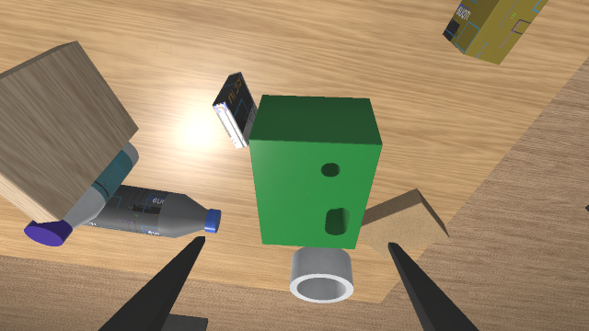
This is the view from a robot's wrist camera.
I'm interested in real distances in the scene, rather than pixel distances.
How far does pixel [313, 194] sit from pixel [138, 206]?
Approximately 218 mm
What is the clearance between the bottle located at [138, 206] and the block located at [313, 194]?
Approximately 64 mm
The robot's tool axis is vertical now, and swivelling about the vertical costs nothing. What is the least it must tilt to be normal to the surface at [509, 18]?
Approximately 0 degrees
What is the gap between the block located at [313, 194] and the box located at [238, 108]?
Approximately 5 mm
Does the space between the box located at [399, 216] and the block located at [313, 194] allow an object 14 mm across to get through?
Yes
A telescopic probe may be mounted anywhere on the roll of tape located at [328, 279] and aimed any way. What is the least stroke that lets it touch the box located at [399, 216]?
Approximately 55 mm
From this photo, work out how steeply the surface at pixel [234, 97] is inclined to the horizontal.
Approximately 90 degrees
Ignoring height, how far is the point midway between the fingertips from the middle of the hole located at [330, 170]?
Approximately 30 mm
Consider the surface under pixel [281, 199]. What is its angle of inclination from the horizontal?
Approximately 0 degrees
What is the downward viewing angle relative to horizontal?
Approximately 48 degrees
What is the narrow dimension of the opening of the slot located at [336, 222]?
Approximately 23 mm
